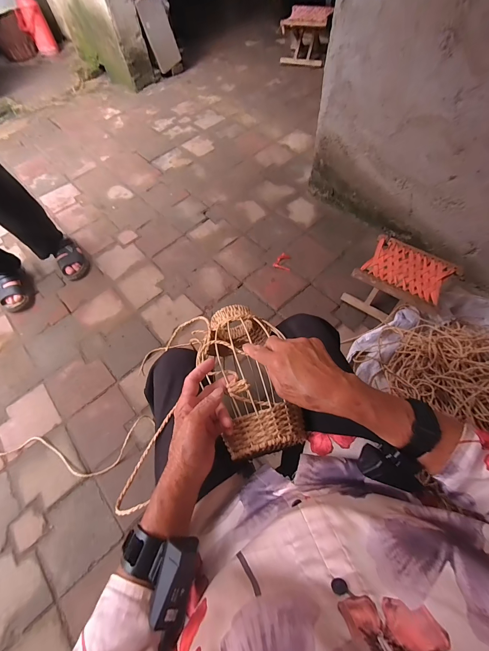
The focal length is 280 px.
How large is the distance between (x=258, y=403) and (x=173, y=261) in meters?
1.02

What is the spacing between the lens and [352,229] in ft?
4.25

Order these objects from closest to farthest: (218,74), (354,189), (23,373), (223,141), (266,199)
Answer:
(23,373) < (354,189) < (266,199) < (223,141) < (218,74)

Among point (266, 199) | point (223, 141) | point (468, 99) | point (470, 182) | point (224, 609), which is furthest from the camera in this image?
point (223, 141)

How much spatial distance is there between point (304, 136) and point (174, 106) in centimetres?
98.7

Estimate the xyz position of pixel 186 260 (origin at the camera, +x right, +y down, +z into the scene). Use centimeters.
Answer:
(-26.5, -29.8, 126.7)

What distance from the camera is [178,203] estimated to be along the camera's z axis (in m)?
1.45

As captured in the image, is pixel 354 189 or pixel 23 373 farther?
pixel 354 189

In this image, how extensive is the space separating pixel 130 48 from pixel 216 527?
2700 mm

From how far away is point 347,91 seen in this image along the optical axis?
98.2 cm

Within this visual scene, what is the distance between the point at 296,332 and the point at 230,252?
2.838 feet

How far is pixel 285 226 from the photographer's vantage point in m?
1.33

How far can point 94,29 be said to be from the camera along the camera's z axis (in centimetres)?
190.4

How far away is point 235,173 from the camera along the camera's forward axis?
1543mm

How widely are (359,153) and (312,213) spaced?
1.016 feet

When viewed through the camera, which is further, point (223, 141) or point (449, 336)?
point (223, 141)

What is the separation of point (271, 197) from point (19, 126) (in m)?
1.97

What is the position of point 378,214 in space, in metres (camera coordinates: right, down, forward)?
(0.603, -0.499, 1.241)

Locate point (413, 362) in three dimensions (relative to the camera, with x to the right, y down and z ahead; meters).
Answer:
(0.552, 0.119, 0.903)

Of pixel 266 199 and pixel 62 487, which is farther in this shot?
pixel 266 199

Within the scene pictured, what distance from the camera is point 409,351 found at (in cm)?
91.3

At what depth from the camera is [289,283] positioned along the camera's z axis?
1162mm

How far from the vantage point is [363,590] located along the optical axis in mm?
214
